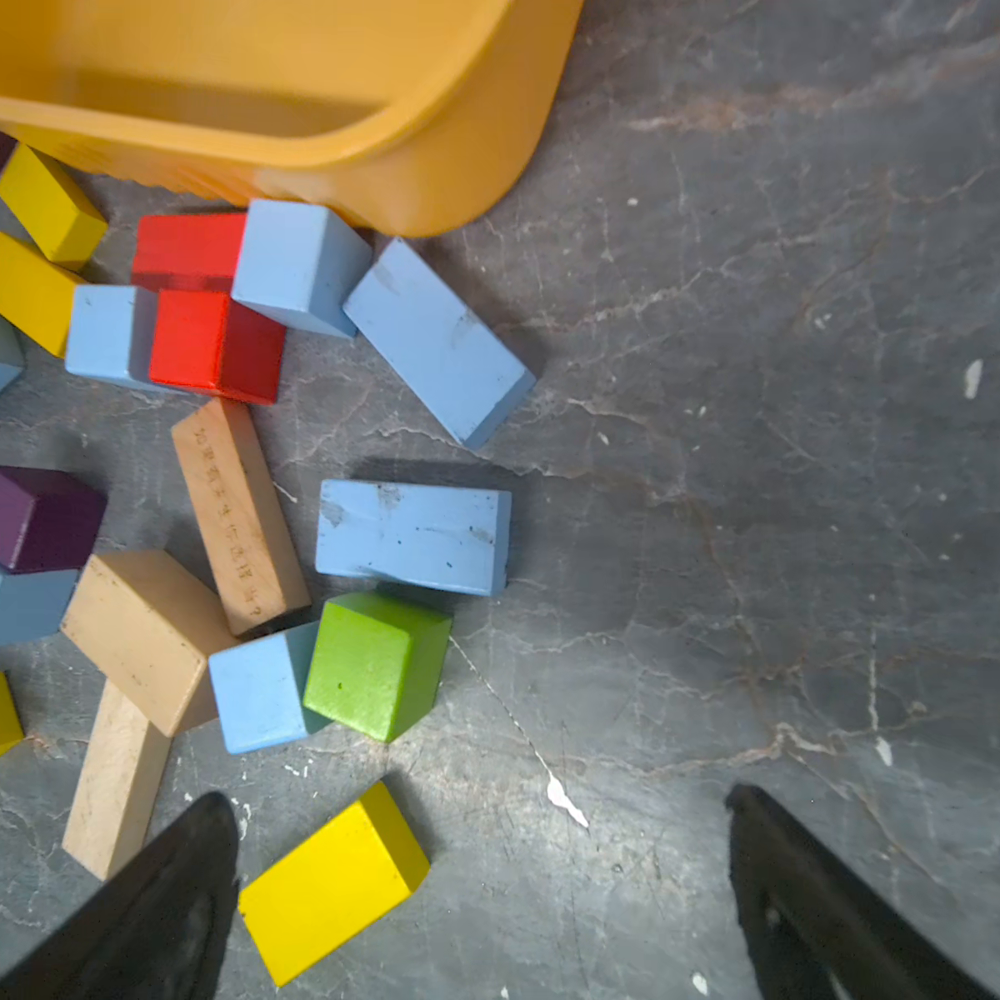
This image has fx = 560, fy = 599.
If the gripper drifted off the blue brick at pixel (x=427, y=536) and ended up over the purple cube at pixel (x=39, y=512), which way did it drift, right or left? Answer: Left.
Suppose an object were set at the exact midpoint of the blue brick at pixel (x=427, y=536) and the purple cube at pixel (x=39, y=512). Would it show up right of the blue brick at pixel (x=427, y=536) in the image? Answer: No.
